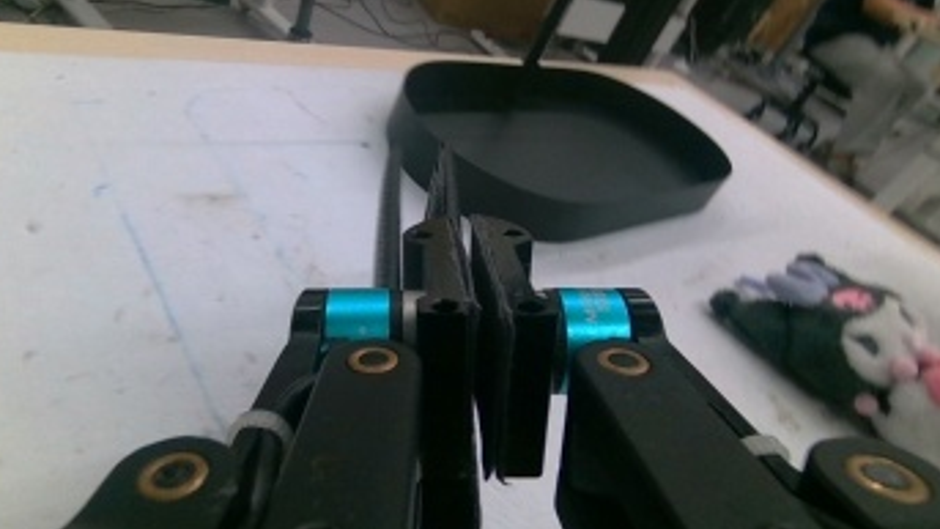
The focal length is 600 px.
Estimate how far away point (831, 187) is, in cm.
60.8
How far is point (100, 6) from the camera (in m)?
1.683
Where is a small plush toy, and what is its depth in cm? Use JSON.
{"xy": [829, 324], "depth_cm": 29.7}
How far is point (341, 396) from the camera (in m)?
0.067
